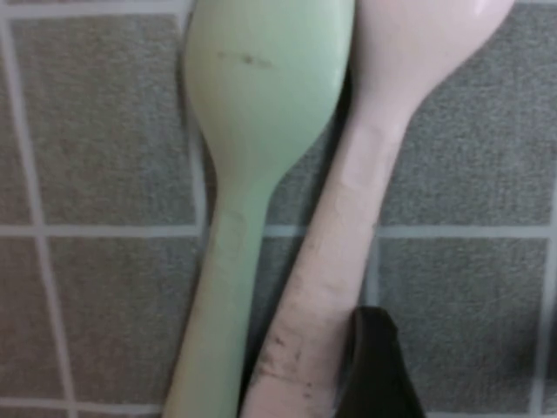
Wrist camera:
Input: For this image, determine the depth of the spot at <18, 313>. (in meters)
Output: Approx. 0.134 m
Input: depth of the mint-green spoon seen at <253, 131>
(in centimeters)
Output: Approx. 10.5 cm
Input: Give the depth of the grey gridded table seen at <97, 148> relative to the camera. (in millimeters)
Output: Approx. 120 mm
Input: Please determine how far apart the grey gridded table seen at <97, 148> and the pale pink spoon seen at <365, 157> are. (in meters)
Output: Approx. 0.060 m
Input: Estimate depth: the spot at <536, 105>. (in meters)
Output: Approx. 0.108 m
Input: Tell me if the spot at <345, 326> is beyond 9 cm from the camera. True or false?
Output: True
